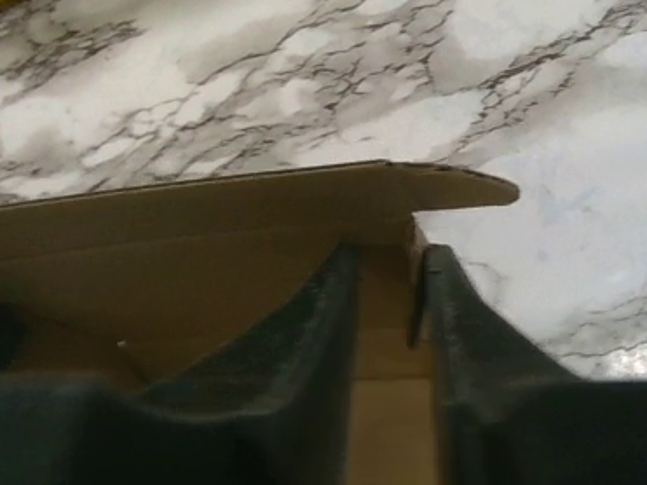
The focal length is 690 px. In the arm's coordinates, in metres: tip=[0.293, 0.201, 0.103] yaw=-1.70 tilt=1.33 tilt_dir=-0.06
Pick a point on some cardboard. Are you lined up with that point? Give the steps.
Cardboard: pixel (131, 283)
Going straight down, the gripper lands at: (397, 272)
Error right in the picture ≈ -0.067 m
Error up in the picture ≈ 0.001 m
Picture right, in the arm's axes = (cos(yaw), sin(yaw)) = (cos(-1.70), sin(-1.70)) = (-0.129, -0.992)
Picture up, in the arm's axes = (-sin(yaw), cos(yaw)) = (0.992, -0.129)
Move = error right · picture right + error up · picture up = -0.067 · (-0.129, -0.992) + 0.001 · (0.992, -0.129) = (0.010, 0.066) m
Target = tip + move = (0.293, 0.201) + (0.010, 0.066) = (0.303, 0.267) m
Length of the move = √(0.010² + 0.066²) = 0.067 m
Lined up (within 0.02 m)? 0.067 ≥ 0.02, so no
